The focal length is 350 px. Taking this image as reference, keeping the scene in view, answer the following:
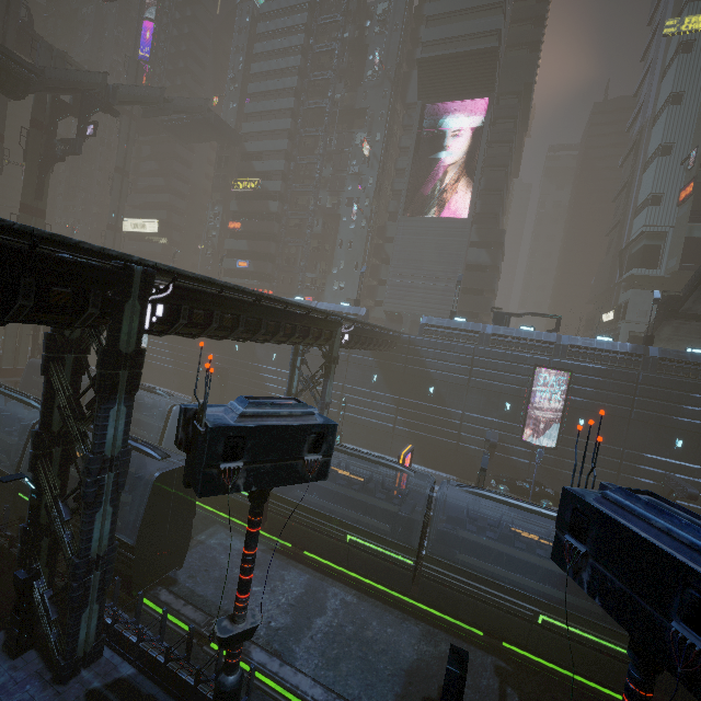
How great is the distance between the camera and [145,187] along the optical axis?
217 ft

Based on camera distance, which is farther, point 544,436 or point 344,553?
point 544,436

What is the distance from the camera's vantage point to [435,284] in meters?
43.9

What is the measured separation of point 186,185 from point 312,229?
32491mm

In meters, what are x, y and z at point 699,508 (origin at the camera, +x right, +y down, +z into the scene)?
(25.04, 11.36, 25.16)

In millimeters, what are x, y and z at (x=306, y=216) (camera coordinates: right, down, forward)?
(-6435, -19464, 50844)

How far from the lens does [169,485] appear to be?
13898 mm

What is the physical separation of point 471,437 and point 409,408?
20.0 feet

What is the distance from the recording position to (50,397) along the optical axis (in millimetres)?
10695

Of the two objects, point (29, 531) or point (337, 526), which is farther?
point (337, 526)

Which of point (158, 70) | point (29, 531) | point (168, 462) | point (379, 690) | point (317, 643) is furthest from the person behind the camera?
point (158, 70)

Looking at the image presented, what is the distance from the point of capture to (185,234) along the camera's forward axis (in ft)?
222

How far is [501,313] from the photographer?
3309 cm

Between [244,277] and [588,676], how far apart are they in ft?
175

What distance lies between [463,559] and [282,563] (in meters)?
9.17

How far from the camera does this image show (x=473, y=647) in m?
14.9

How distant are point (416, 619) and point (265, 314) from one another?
15243 millimetres

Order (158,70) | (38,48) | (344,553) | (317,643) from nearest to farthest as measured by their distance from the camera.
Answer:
1. (317,643)
2. (344,553)
3. (38,48)
4. (158,70)

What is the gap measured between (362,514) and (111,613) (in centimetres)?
1105

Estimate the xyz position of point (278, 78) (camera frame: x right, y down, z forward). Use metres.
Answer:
(-10.73, -40.70, 52.41)

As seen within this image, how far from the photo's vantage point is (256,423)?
633cm

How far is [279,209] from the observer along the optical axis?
52.2 metres

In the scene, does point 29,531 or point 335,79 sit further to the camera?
point 335,79
